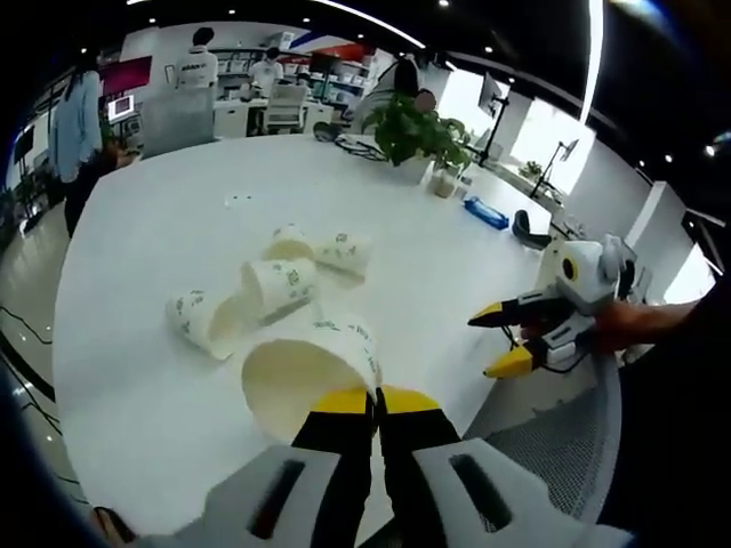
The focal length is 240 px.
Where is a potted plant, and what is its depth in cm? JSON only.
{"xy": [409, 131], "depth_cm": 64.8}
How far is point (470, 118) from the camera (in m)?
4.398
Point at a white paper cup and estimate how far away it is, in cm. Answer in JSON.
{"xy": [344, 251], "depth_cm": 35.5}
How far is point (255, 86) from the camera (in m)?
2.446
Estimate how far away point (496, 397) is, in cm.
28.7
